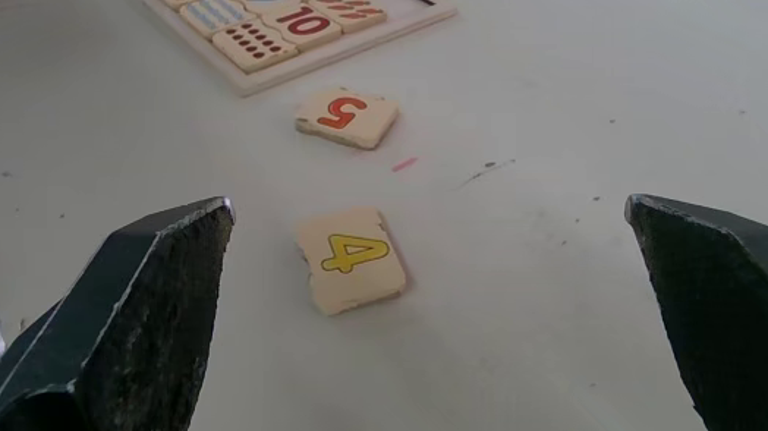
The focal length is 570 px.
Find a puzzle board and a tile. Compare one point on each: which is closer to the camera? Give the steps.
Puzzle board: pixel (409, 6), depth ≈ 30.0 cm
Tile: pixel (356, 270), depth ≈ 16.8 cm
Depths: 16.8 < 30.0
Closer: tile
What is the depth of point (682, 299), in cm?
8.5
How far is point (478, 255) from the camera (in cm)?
17.8
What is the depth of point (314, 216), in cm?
18.9
